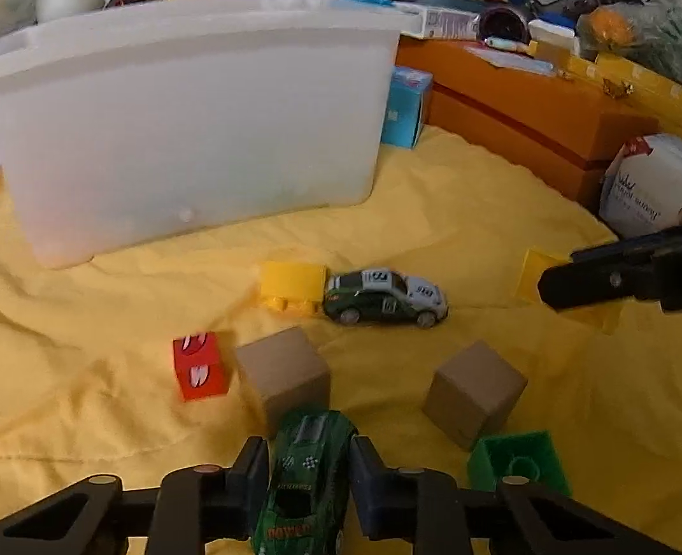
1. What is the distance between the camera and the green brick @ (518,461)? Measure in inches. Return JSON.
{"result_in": 5.9}
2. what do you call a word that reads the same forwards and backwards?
it's called a palindrome.
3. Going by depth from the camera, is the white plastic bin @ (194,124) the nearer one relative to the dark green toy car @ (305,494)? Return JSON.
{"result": false}
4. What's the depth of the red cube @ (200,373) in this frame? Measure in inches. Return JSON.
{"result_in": 7.4}
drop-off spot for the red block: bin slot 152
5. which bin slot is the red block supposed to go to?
it's supposed to go to bin slot 152.
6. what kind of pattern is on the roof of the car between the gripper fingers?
a black and white checkered pattern
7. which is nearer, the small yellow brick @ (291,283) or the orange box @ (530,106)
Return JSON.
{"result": "small yellow brick"}
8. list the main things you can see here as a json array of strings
["white plastic bin", "yellow cloth", "green and white toy car", "green toy car", "yellow brick", "red block", "two brown blocks", "green brick", "blue box", "orange box", "black gripper"]
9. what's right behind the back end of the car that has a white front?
a yellow toy brick
